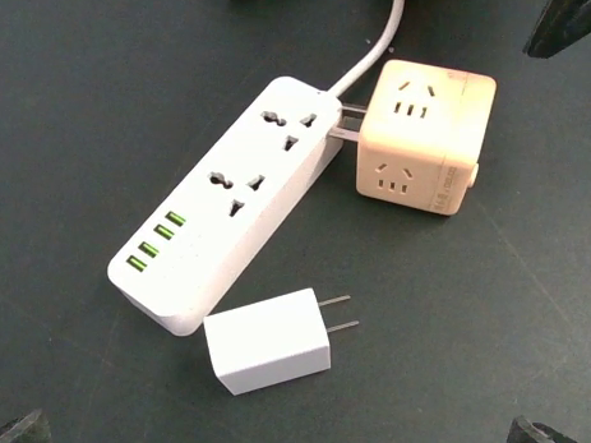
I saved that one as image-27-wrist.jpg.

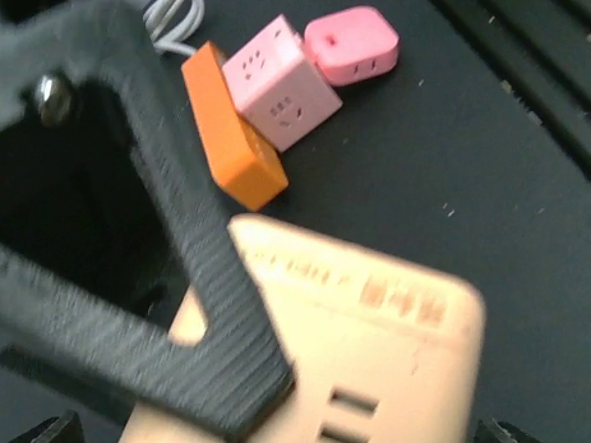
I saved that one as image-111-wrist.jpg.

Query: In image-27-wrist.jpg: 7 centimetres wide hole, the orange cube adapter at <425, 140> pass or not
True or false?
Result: True.
